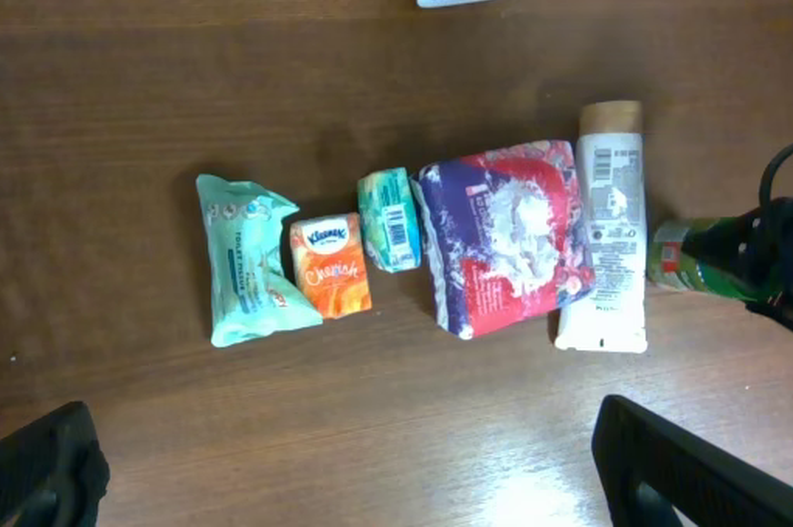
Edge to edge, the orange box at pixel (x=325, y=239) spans 53 millimetres.
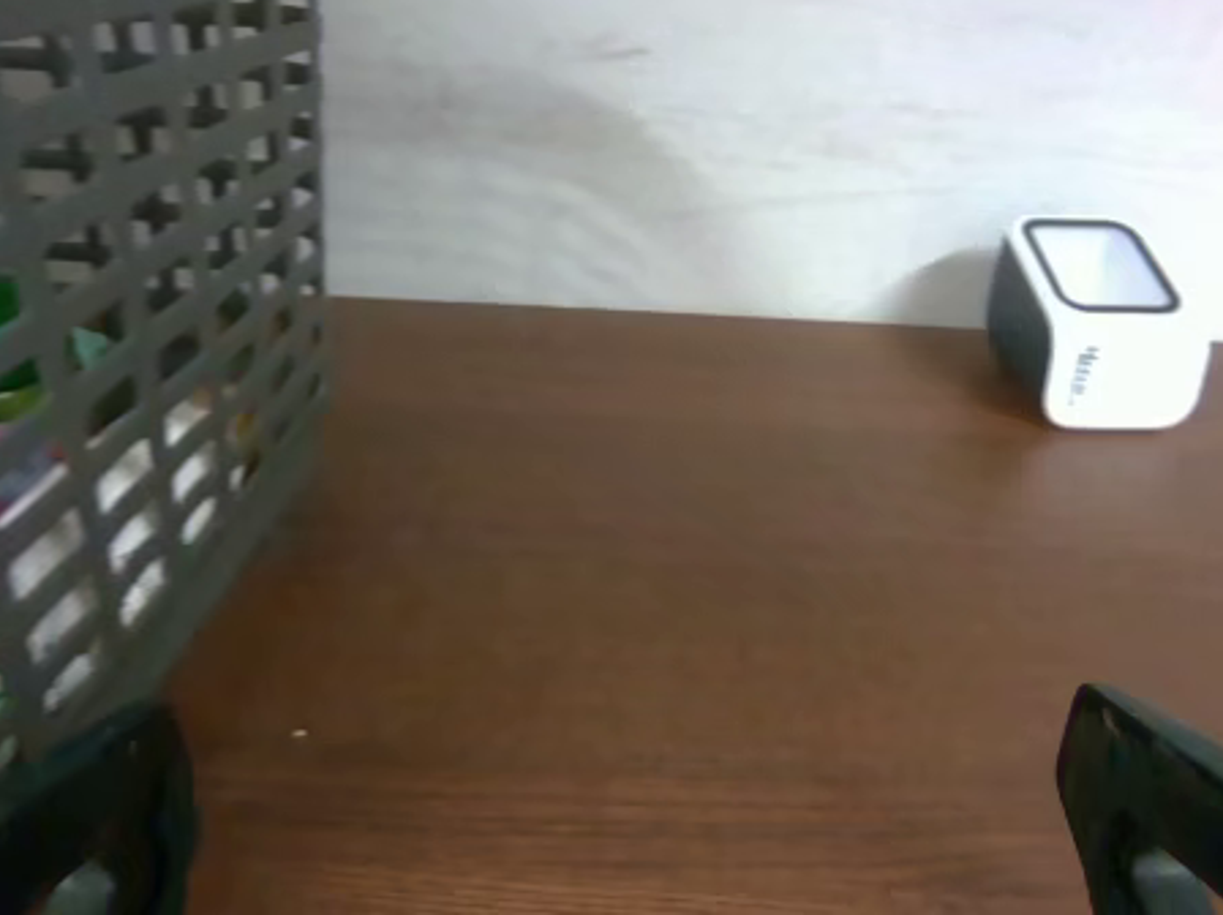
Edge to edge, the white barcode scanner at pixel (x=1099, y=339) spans 119 millimetres.
